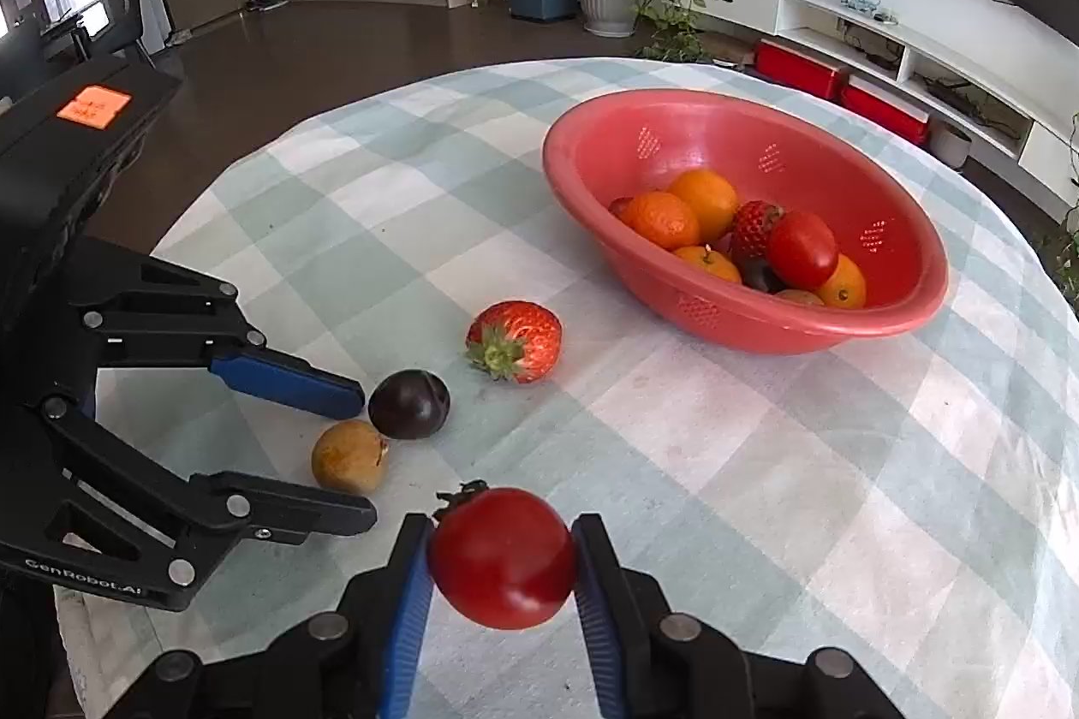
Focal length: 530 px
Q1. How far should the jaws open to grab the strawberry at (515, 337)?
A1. 1.4 in

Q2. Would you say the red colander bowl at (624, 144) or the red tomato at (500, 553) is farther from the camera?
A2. the red colander bowl

